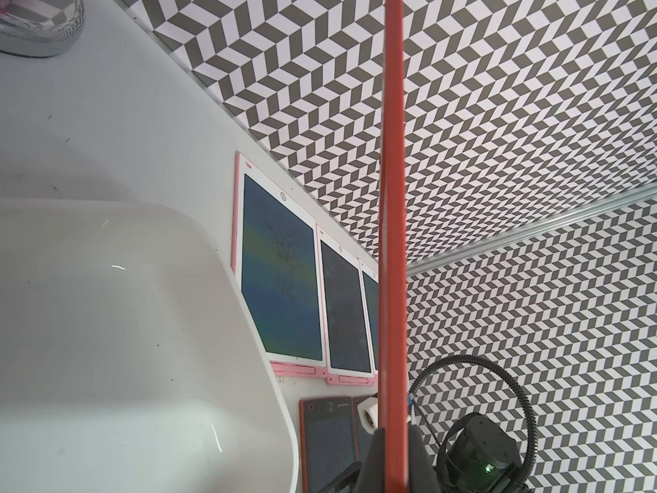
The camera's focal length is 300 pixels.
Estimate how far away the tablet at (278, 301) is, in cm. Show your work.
True size ~ 30.0 cm
Edges: (268, 178), (284, 374)
Apparent size = sqrt((284 - 268)**2 + (374 - 178)**2) = 197 px
Depth = focal length * true size / apparent size = 300 * 30.0 / 197 = 45.7 cm
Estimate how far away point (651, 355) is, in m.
0.725
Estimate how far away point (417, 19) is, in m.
0.381
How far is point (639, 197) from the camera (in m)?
0.811
